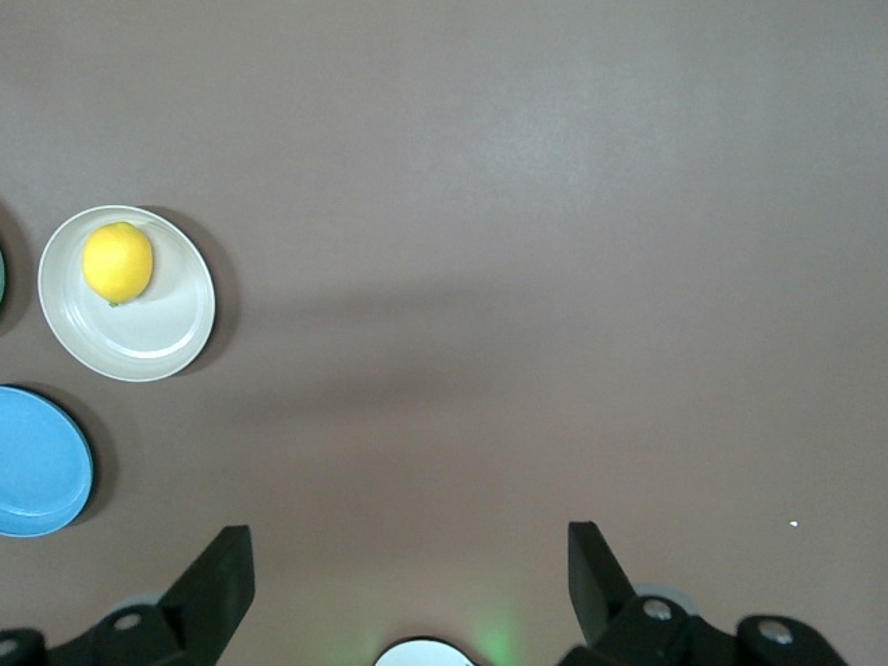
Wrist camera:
<question>Could the robot's hand more easily wrap fully around the lemon than around the plate at <146, 339>?</question>
<answer>Yes.</answer>
<question>If the lemon rested centered on top of the plate at <146, 339>, would it hide the plate at <146, 339> from a camera looking straight down?</question>
<answer>No.</answer>
